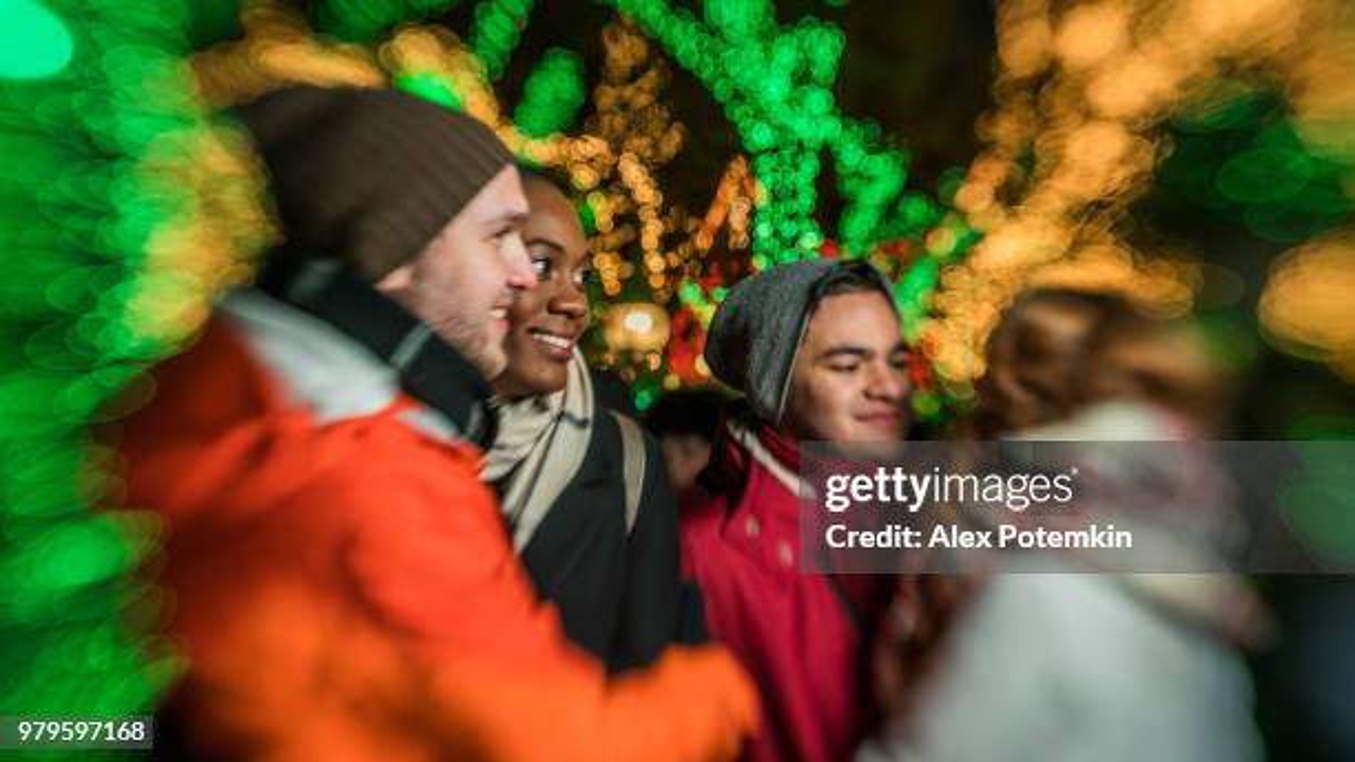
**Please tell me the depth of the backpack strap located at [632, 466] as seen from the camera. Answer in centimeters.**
It's about 98.1 centimeters away.

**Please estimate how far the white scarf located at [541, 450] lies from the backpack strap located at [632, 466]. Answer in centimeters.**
~10.2 centimeters

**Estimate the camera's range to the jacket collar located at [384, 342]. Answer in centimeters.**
Roughly 69.8 centimeters from the viewpoint.

